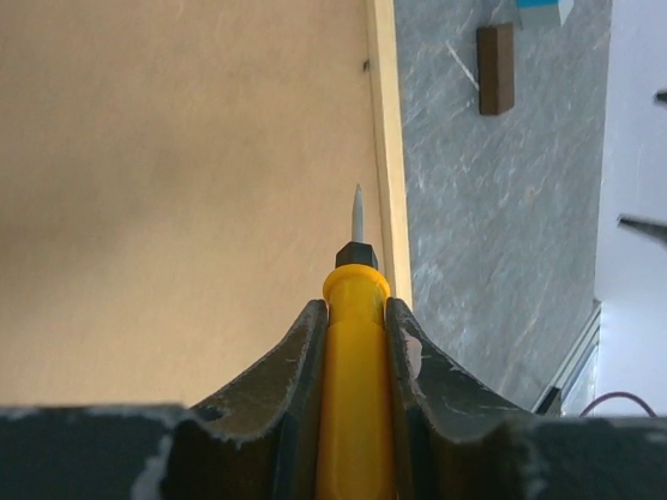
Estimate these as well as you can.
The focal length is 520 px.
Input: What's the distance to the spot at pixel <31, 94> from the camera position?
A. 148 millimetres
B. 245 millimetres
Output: A
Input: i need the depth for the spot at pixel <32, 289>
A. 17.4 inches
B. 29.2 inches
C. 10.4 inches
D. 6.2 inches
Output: D
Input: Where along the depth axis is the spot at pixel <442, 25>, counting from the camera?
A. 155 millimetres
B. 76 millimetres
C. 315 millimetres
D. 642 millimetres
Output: C
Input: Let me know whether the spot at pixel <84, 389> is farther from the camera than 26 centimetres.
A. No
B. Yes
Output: A
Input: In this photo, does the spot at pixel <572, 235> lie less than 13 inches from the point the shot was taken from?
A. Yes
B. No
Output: B
